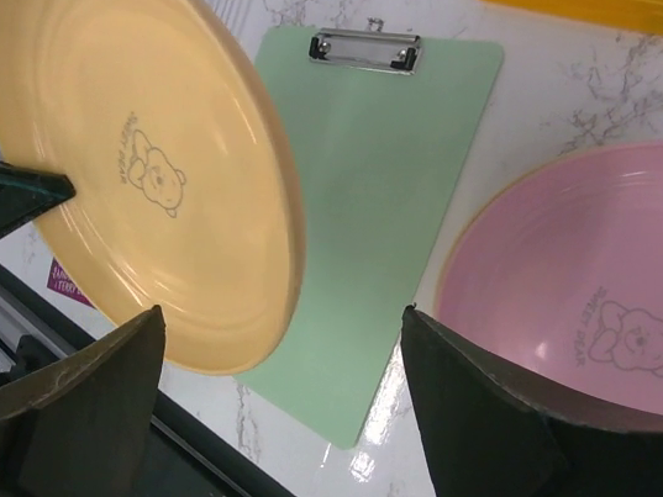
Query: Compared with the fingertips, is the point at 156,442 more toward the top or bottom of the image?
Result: Bottom.
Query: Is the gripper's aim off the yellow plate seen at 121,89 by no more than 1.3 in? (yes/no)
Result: No.
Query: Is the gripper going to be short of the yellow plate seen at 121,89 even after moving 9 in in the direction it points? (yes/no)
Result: No.
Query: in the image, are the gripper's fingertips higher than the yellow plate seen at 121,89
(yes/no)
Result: No.
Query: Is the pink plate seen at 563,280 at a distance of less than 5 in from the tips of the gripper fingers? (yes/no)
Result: No.
